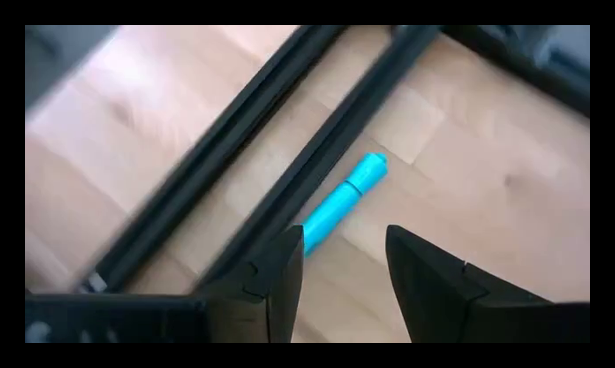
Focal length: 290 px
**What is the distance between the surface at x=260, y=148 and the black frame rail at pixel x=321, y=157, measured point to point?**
~1.8 inches

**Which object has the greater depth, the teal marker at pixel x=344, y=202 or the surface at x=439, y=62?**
The surface at x=439, y=62

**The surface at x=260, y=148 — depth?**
~7.8 inches

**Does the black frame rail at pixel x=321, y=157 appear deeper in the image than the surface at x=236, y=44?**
No

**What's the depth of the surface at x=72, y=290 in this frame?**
~6.9 inches

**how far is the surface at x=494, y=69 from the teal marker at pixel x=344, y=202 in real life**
~5.9 inches

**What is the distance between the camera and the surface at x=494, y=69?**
~8.1 inches

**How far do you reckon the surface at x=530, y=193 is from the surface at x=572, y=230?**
~1.3 inches

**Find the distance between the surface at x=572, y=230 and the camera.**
~7.3 inches

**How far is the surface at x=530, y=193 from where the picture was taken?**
~7.4 inches

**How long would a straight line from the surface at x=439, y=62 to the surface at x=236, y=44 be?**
~5.9 inches

